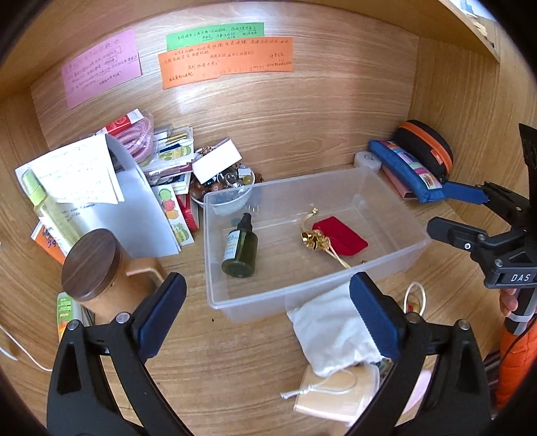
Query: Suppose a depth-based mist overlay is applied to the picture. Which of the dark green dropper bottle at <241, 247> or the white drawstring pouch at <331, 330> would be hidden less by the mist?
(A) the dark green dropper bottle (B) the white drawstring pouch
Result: B
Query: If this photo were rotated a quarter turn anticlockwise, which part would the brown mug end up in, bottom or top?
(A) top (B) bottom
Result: B
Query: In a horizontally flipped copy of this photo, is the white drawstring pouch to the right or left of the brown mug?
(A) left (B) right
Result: A
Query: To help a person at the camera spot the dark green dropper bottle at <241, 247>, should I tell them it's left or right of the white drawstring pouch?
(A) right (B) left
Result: B
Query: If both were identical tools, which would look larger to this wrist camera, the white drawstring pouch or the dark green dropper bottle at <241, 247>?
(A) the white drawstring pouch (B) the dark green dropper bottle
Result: A
